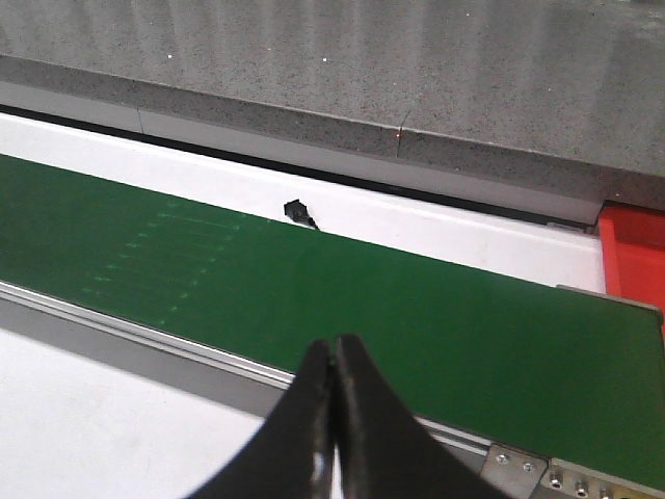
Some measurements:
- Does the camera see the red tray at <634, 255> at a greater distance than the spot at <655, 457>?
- yep
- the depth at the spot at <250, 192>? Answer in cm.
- about 62.5 cm
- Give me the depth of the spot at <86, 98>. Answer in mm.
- about 696 mm
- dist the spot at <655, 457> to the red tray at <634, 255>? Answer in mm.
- about 292 mm
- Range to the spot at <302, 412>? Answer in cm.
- about 8.2 cm
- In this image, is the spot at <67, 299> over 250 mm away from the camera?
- yep
